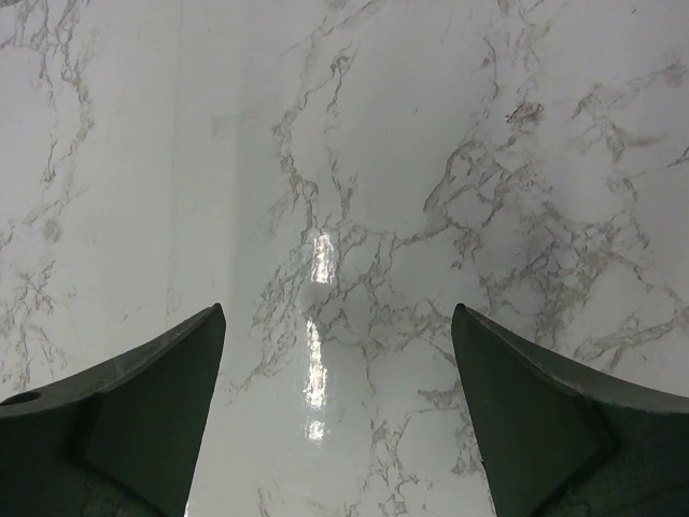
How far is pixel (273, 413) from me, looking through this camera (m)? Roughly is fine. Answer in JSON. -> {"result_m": 0.20}
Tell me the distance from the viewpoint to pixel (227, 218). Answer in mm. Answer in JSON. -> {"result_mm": 200}
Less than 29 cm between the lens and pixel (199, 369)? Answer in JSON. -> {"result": true}
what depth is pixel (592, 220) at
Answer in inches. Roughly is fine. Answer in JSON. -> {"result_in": 6}
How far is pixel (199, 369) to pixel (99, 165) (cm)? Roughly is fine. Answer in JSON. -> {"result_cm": 15}
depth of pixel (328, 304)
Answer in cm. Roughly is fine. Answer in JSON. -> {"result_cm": 19}
